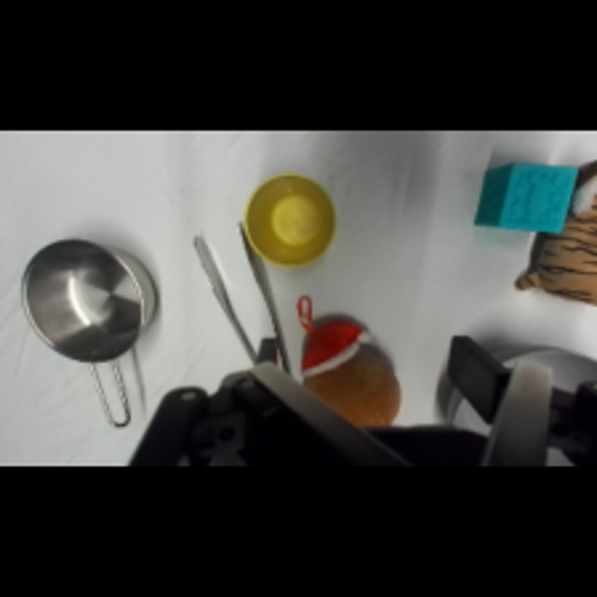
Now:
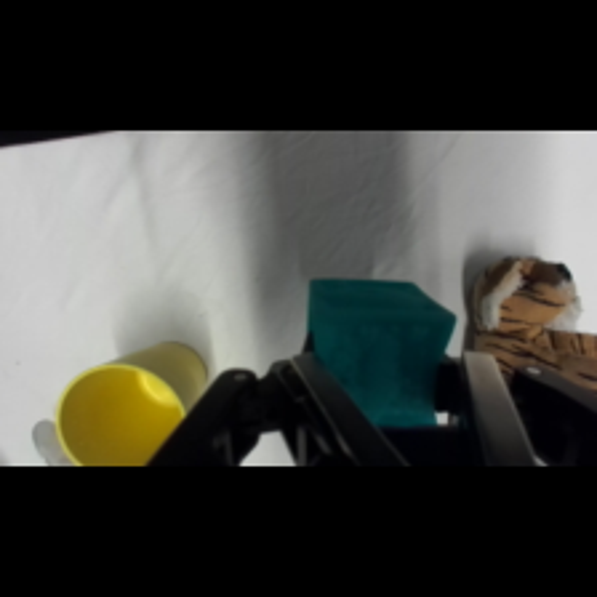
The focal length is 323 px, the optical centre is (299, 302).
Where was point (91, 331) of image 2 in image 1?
[242, 176]
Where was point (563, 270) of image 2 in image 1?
out of view
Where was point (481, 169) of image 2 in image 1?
out of view
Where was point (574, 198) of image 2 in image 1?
out of view
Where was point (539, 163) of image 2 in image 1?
out of view
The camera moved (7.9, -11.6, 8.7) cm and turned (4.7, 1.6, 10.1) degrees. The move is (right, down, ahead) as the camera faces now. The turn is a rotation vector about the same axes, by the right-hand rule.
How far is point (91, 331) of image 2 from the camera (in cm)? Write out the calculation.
Same point in image 1: (242, 176)
Lens distortion: small
Without the rotation = (242, 176) rotated by (-4.7, -1.6, -10.1) degrees = (216, 217)
Parallax in x = 216 - 91 = 125 px
Pixels from centre = 216 - 299 = -83 px
Depth = (focal length * move right - pixels from centre * move ahead) / parallax = (323 * 7.9 - (-83) * 8.7) / 125 = (2551.7 - (-722.1)) / 125 = 3273.8 / 125 = 26.2 cm
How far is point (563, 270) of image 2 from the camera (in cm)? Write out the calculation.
Same point in image 1: out of view, so can't triangulate
Estimated depth ~ 21.5 cm
